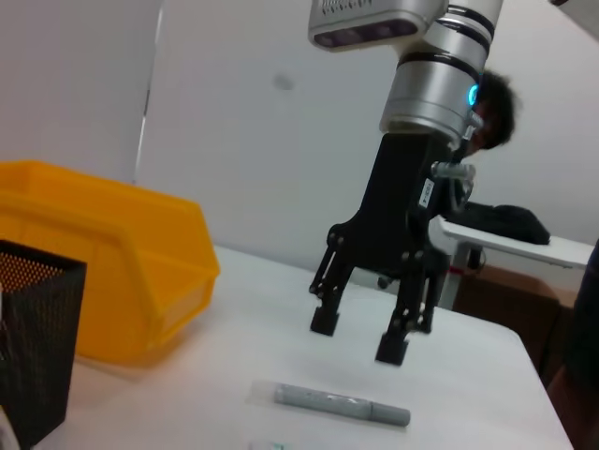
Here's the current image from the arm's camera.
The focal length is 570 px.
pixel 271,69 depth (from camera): 32.8 in.
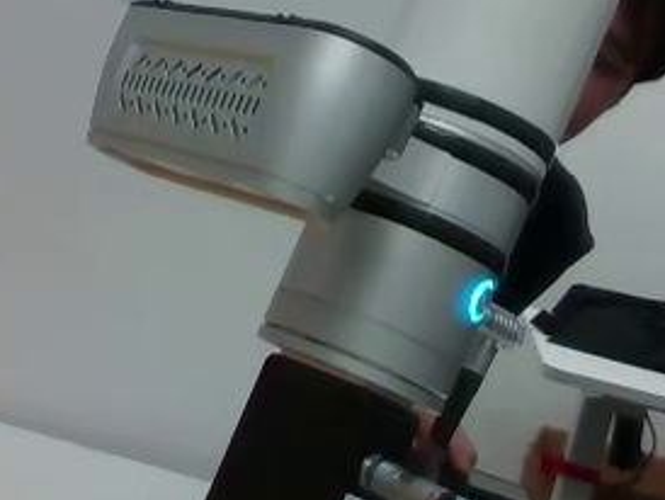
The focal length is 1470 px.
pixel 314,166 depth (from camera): 14.5 in.
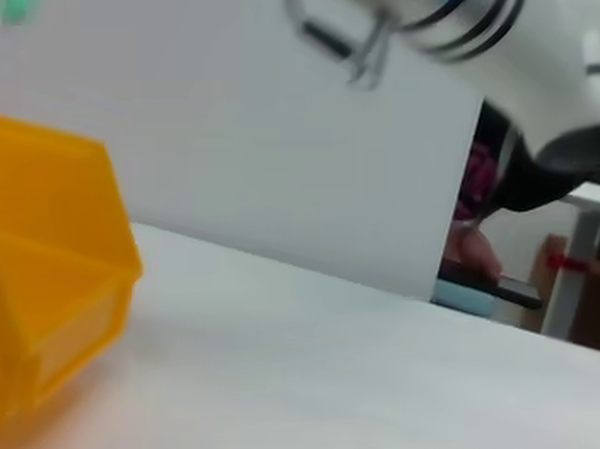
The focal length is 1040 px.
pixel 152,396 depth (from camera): 21.4 in.
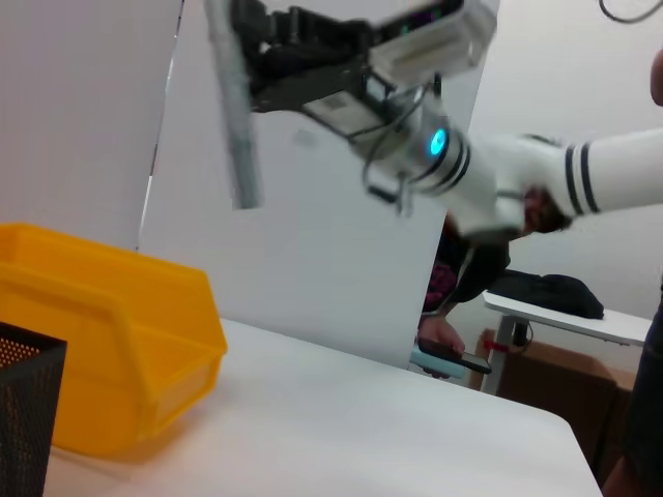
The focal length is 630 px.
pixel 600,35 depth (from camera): 102.4 in.
